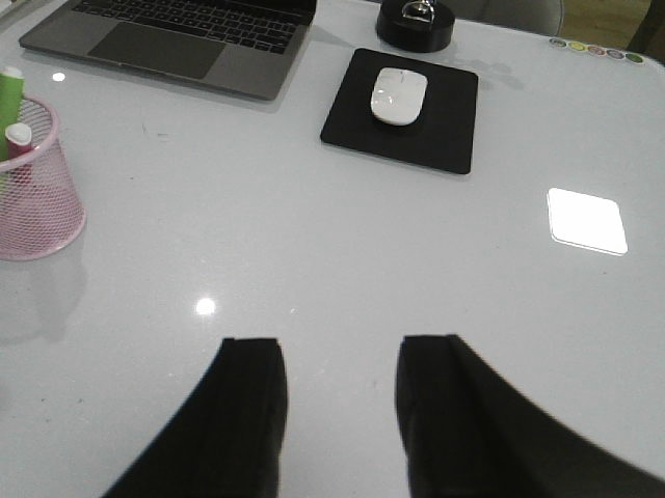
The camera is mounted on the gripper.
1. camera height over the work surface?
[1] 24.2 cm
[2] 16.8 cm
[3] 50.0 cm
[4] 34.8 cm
4
